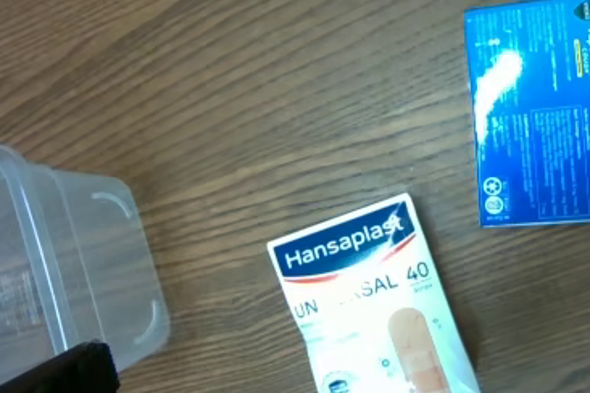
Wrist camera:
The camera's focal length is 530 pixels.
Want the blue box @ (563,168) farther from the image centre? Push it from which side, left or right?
left

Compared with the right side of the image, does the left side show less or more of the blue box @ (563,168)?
less

